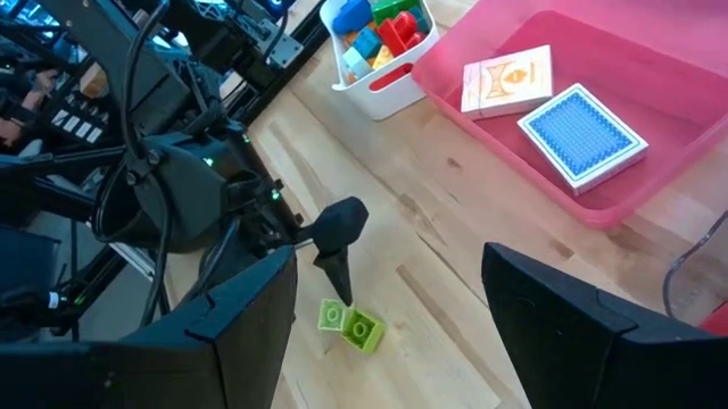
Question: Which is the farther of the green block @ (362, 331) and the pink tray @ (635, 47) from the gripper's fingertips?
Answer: The pink tray.

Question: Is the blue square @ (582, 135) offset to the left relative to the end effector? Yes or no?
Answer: No.

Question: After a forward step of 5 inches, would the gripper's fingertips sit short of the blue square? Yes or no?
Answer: Yes.

